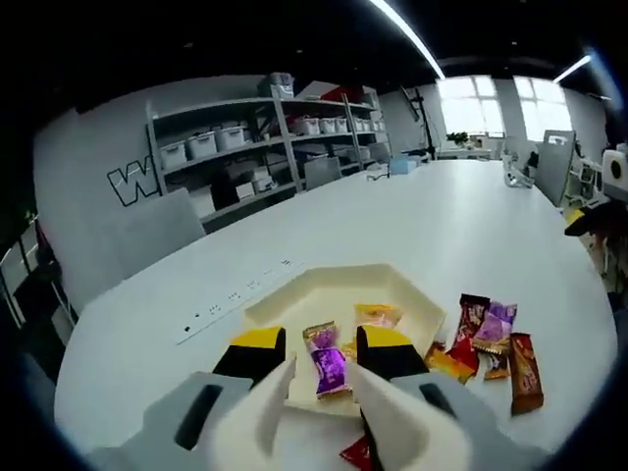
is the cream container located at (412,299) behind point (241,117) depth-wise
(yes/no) No.
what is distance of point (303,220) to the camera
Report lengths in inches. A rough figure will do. 26
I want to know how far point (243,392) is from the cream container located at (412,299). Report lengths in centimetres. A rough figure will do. 19
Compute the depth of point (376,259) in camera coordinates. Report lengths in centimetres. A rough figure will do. 34
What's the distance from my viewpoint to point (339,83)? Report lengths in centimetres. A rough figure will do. 348
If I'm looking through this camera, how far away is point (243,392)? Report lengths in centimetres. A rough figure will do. 5
